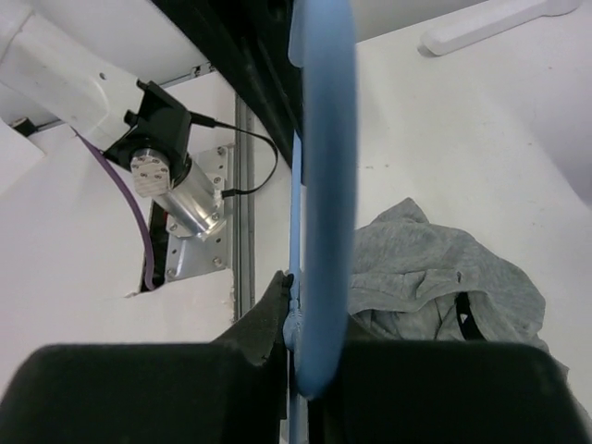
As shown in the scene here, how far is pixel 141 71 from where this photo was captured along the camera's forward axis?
687 millimetres

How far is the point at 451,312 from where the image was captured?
0.243 metres

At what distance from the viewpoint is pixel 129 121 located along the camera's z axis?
32.4 cm

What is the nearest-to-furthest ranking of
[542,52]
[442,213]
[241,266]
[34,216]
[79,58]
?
[79,58] < [442,213] < [241,266] < [542,52] < [34,216]

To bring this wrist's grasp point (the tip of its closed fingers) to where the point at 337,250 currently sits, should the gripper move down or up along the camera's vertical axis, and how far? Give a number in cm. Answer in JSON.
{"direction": "up", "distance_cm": 1.9}

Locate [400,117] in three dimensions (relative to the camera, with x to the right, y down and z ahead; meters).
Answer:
(0.129, -0.138, 0.465)

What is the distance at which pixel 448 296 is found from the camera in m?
0.244

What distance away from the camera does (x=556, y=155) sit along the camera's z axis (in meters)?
0.373

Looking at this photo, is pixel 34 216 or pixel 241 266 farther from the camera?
pixel 34 216

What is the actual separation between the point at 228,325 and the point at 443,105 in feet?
1.205

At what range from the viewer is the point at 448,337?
0.238 metres

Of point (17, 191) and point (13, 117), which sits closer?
point (17, 191)

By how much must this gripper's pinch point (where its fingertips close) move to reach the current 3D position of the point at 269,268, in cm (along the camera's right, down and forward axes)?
(-3.2, 2.6, 25.6)

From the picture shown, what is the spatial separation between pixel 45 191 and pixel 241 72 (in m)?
0.603

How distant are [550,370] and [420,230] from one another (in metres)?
0.275

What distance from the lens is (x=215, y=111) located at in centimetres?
58.1

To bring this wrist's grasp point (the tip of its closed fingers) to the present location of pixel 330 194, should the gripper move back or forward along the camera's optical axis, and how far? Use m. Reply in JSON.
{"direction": "back", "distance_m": 0.097}

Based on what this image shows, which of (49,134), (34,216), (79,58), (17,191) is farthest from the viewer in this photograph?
(49,134)

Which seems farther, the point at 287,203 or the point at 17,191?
the point at 17,191

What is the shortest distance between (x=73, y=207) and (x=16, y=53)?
1.127 feet

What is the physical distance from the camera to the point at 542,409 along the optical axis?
0.099 ft

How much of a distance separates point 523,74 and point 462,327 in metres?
0.368

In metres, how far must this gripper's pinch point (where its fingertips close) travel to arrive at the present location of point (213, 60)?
0.106

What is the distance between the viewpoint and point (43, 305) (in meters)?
0.474

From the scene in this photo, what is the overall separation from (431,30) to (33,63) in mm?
469

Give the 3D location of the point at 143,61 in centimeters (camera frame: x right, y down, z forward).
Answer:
(-29.2, -30.4, 67.2)

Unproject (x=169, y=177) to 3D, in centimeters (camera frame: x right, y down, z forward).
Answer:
(-13.1, -4.7, 36.3)
